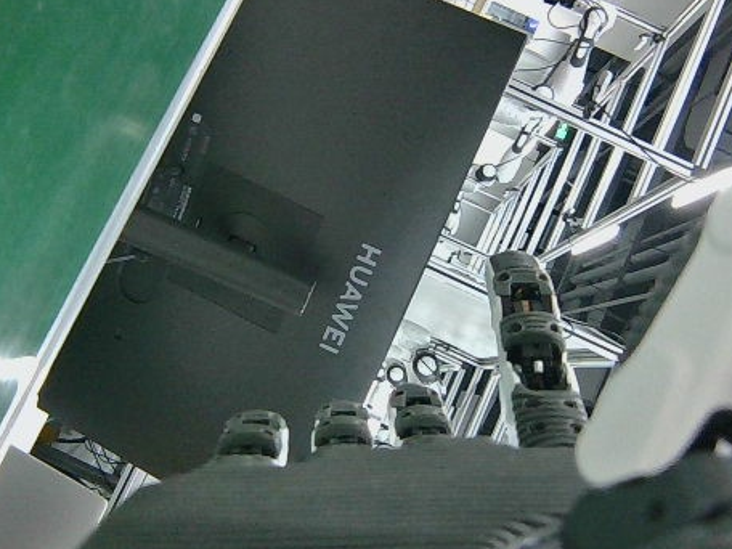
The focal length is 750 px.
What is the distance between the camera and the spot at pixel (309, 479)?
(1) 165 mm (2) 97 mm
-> 2
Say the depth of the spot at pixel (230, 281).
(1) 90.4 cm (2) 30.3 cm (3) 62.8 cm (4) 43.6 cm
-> 3
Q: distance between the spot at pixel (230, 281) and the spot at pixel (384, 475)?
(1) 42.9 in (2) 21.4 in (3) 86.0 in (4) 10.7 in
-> 2
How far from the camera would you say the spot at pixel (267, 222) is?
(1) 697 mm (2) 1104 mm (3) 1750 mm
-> 1
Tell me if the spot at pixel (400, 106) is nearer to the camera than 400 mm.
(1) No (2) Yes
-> 1
